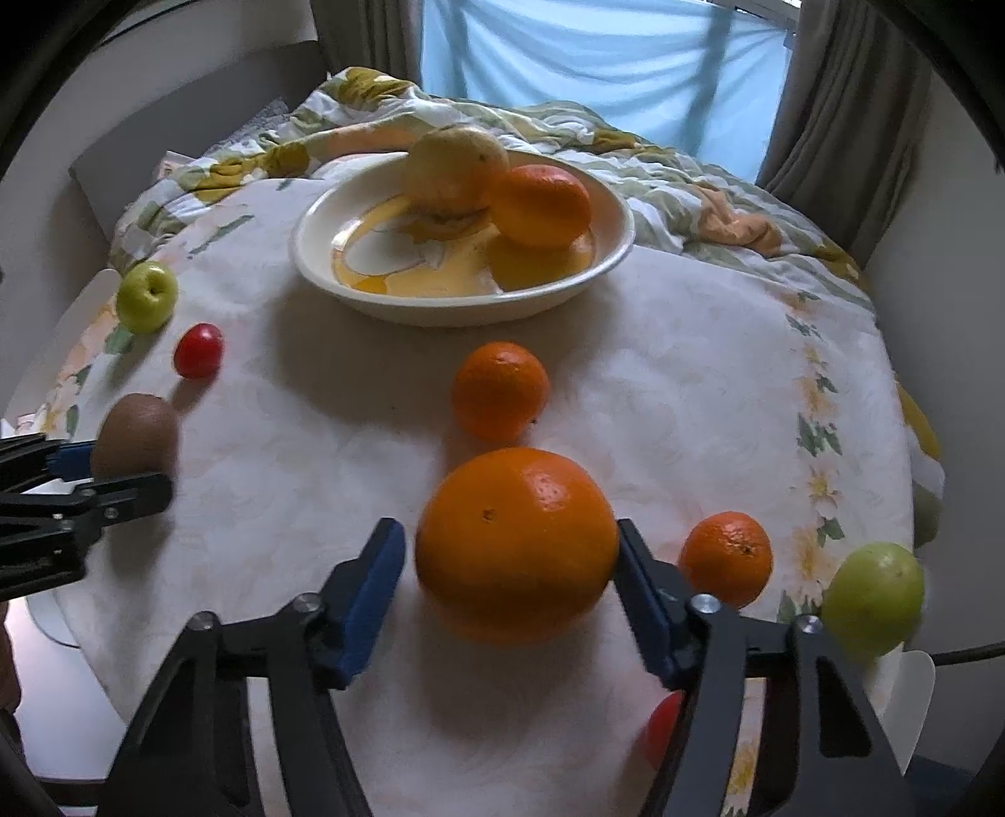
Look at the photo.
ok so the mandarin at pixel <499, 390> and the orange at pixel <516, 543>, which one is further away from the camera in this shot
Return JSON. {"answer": "mandarin"}
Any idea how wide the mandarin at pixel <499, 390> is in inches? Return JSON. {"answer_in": 1.3}
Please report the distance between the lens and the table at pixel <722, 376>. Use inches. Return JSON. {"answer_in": 7.0}
